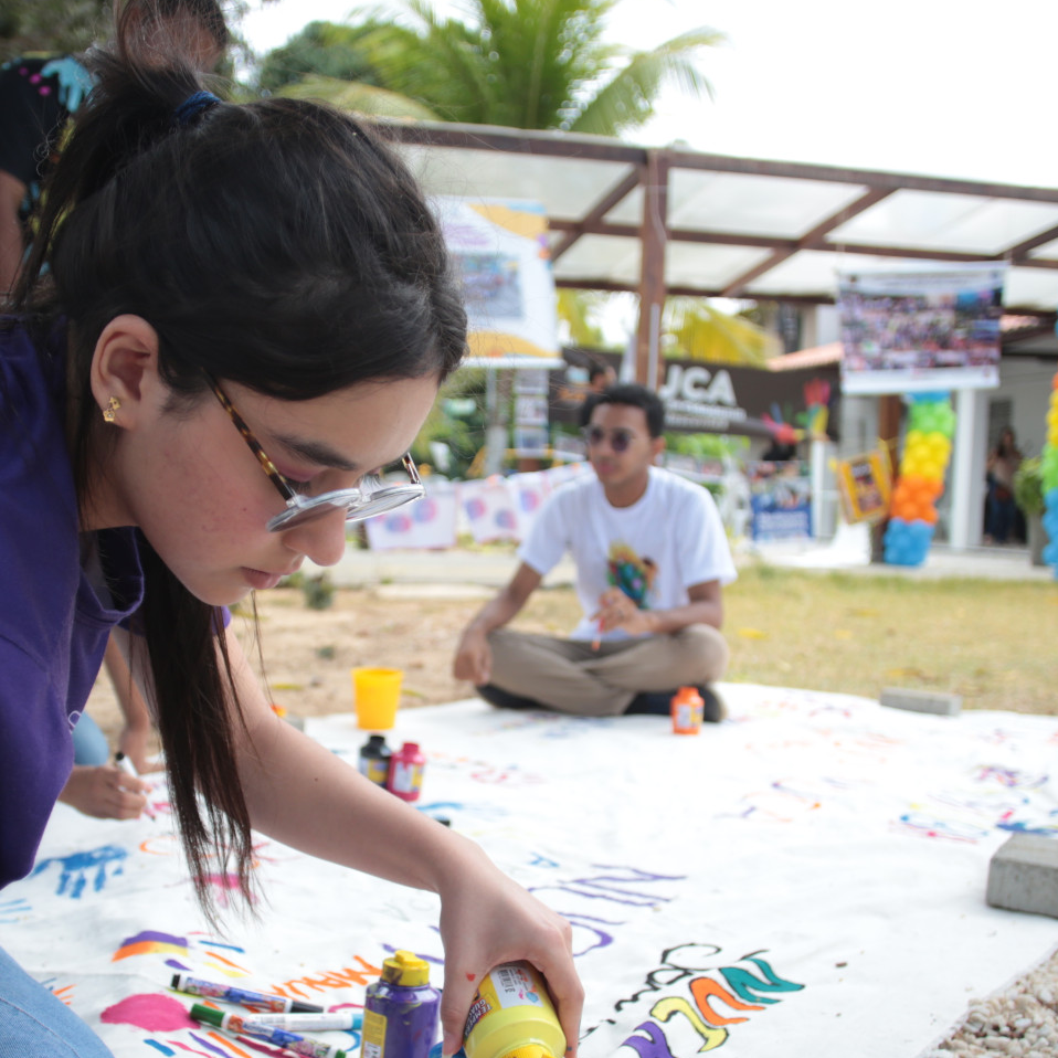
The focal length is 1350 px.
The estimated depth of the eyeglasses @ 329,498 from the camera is 73.2 centimetres.
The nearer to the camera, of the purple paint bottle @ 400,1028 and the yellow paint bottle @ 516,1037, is the yellow paint bottle.
